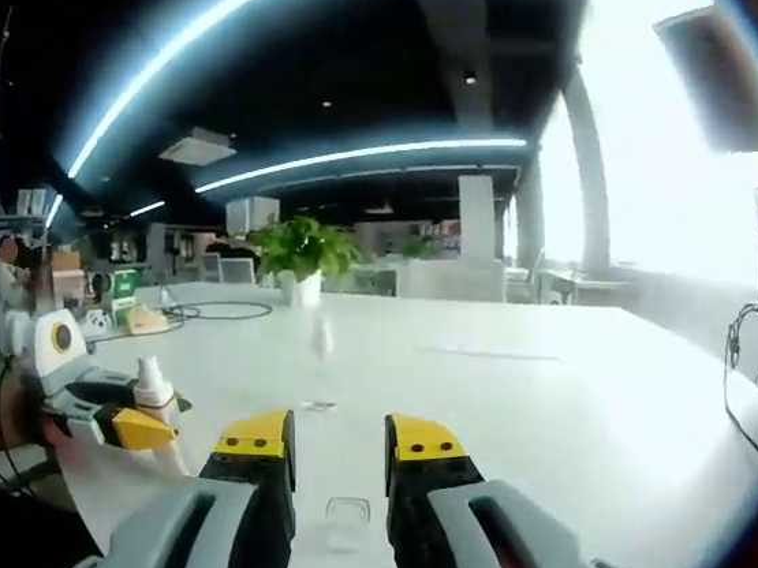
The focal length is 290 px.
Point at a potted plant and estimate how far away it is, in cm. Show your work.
Location: (302, 247)
Edges: (276, 275), (338, 228)
Apparent size = sqrt((338 - 276)^2 + (275 - 228)^2) = 78 px
True size ≈ 26.5 cm
Depth = focal length * true size / apparent size = 290 * 26.5 / 78 = 98.5 cm
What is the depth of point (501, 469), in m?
0.190
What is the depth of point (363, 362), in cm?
48.6
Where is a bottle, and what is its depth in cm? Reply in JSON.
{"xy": [153, 393], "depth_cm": 15.8}
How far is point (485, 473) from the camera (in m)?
0.190
